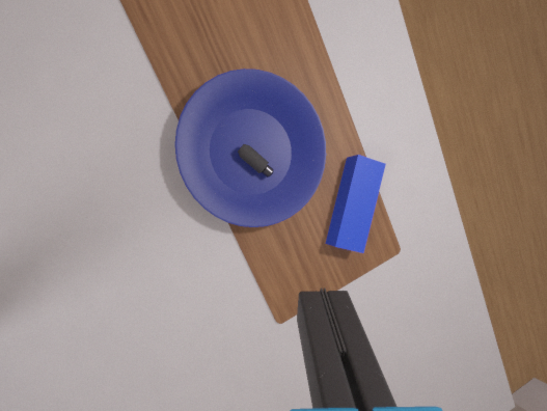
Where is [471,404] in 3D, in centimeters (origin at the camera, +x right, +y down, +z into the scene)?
(37.9, 38.2, 55.5)

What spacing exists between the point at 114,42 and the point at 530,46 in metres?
1.876

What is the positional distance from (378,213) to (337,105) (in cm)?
18.1

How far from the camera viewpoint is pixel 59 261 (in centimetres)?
33.3

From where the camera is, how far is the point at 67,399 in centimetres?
33.8

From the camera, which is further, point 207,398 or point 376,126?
point 376,126

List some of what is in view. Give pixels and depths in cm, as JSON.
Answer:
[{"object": "plate", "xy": [256, 125], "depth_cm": 40.2}, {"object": "block", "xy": [355, 203], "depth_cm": 42.4}, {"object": "plug", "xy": [255, 160], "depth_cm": 38.2}]

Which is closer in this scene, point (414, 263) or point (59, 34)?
point (59, 34)

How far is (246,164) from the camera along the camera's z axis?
1.307 ft

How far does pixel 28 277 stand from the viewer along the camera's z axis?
32.3 cm

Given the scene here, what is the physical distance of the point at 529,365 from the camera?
61.38 inches

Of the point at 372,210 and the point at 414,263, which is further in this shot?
the point at 414,263

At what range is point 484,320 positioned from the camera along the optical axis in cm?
55.6

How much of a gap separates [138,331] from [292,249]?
0.796 ft

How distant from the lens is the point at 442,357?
0.528m

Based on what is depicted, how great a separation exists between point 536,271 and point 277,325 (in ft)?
5.739

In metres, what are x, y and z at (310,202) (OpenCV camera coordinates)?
(0.055, -0.003, 0.435)

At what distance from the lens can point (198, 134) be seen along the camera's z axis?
371mm
